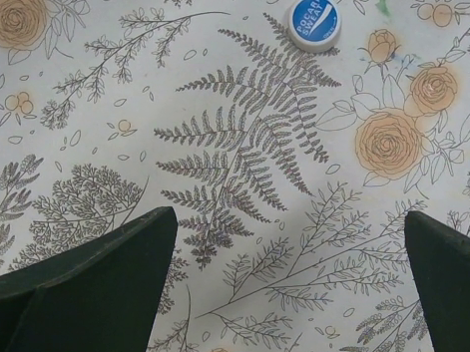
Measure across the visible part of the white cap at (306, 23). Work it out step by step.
True size ≈ 2.8 cm
Edge pixels: (288, 23), (340, 23)
Size in pixels = 340 - 288 = 52 px
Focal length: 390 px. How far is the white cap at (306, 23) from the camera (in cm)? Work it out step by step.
Distance = focal length · true size / size in pixels = 390 · 2.8 / 52 = 21.0 cm
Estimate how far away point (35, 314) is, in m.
0.071
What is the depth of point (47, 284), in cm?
7.5
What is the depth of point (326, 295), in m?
0.241
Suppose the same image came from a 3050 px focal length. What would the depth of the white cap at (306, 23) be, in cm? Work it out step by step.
Distance = focal length · true size / size in pixels = 3050 · 2.8 / 52 = 164.2 cm
